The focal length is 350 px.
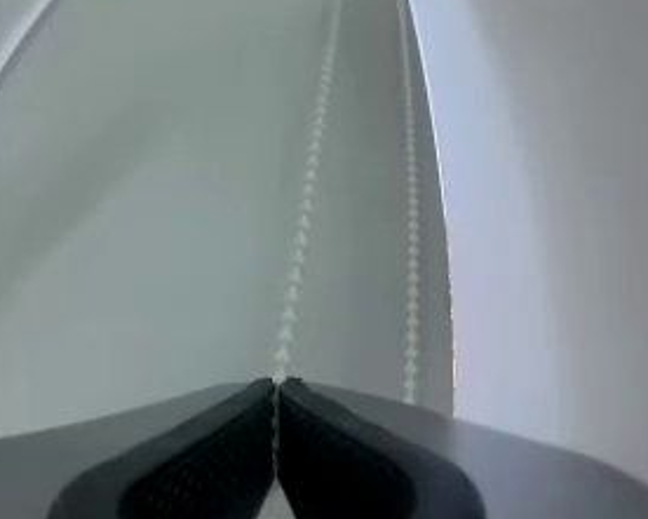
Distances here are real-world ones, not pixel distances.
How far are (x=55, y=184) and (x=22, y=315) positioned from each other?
135 millimetres

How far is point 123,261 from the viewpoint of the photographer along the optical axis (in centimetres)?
23.0

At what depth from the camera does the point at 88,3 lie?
43.0cm

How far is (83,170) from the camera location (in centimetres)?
28.3

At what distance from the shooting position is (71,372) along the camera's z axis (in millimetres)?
212

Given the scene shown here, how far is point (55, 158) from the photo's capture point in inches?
11.98

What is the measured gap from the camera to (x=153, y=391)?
202mm

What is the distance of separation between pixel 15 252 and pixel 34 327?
0.344ft

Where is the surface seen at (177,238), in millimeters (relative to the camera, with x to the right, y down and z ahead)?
(-99, -13, 228)

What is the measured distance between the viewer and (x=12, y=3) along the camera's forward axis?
1.578ft

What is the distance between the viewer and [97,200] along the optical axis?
0.848 feet

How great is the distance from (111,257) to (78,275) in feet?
0.128

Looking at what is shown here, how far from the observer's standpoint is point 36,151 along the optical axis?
1.052ft

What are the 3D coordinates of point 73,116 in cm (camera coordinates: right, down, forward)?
(-28.1, -15.5, 32.0)

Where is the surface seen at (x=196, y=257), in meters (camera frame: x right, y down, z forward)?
(-0.083, 0.000, 0.223)
